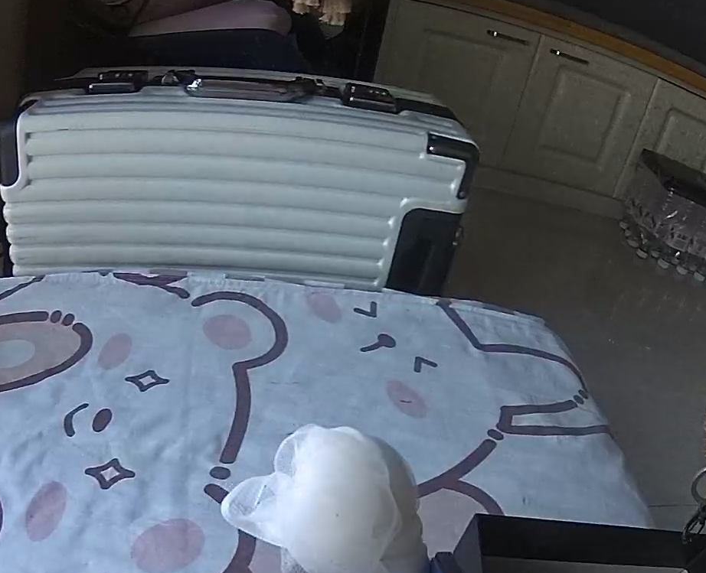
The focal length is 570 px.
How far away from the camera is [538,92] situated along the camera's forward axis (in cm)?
133.9

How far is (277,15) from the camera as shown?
0.710 meters

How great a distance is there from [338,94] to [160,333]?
31.9cm

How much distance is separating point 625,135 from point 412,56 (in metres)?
0.603

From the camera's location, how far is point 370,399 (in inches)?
18.77

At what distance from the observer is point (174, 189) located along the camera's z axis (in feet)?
1.768

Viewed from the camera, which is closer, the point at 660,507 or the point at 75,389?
the point at 75,389

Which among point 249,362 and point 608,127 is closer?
point 249,362

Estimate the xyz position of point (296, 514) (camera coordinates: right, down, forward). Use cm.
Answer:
(-1.3, 4.9, 11.7)

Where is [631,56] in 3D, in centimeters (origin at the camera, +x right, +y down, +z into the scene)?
(68.1, -63.2, 126.6)

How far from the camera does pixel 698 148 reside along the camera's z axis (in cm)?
141.0

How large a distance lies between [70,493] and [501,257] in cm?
98.8

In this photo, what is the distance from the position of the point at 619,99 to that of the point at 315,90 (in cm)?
108.5

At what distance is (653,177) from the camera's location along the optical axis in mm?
1318

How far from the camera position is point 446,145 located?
0.549 m

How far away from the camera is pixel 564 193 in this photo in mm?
1486

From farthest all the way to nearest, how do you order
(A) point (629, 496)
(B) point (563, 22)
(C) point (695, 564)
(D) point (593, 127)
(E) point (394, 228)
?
(D) point (593, 127) > (B) point (563, 22) > (E) point (394, 228) > (A) point (629, 496) > (C) point (695, 564)

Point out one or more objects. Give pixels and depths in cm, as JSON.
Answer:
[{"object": "ribbed white suitcase", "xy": [235, 180], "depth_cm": 54.2}, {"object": "black open box", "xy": [580, 547], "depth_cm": 32.4}]
